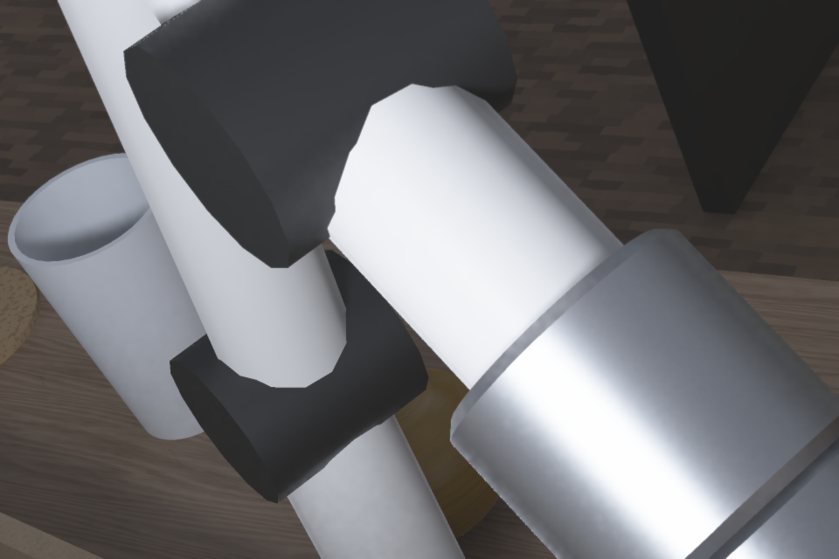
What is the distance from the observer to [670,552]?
17.75 inches

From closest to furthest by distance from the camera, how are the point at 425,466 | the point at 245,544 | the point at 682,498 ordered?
the point at 682,498
the point at 425,466
the point at 245,544

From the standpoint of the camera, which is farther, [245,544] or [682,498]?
[245,544]

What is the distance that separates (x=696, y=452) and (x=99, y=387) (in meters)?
0.66

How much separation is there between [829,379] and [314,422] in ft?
0.89

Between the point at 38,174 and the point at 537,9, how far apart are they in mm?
667

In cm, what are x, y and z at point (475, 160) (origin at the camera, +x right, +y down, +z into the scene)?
(1.1, -2.3, 47.4)

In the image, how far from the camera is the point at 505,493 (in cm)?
47.4

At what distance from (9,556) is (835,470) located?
511 millimetres

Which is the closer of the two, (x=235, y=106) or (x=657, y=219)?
(x=235, y=106)

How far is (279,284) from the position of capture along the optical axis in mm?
695

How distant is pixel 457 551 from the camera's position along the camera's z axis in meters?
0.80

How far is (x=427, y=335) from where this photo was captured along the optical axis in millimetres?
481

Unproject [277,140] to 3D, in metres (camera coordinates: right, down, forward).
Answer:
(-0.027, -0.027, 0.467)

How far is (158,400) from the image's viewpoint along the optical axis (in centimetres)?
101.8

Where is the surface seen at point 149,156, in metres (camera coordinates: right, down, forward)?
(-0.072, -0.033, 0.653)

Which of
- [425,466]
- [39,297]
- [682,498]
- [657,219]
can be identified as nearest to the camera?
[682,498]

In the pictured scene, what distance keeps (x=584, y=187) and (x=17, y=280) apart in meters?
1.56

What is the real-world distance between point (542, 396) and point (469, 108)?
0.204 ft

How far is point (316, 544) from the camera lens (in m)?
0.79

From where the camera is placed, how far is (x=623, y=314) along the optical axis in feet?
1.50

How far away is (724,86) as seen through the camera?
2.50 meters
